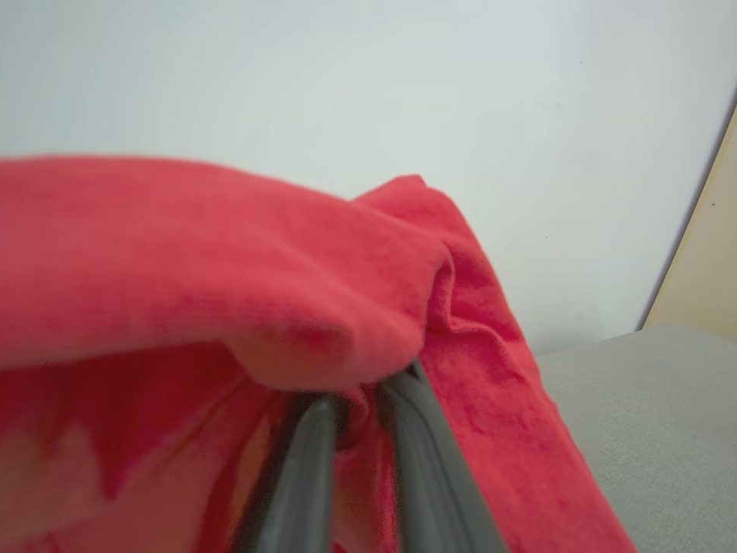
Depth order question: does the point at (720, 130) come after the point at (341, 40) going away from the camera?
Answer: Yes.
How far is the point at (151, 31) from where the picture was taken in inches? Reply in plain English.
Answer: The distance from the camera to the point at (151, 31) is 17.5 inches.
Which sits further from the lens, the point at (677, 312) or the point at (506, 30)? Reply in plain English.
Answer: Of the point at (506, 30) and the point at (677, 312), the one with the larger depth is the point at (677, 312).
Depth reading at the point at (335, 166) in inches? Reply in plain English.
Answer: The photo places the point at (335, 166) at a depth of 24.9 inches.
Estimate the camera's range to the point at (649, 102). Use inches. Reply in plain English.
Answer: The point at (649, 102) is at a depth of 39.5 inches.
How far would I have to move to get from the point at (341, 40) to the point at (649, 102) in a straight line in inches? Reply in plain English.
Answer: The distance of the point at (341, 40) from the point at (649, 102) is about 35.5 inches.
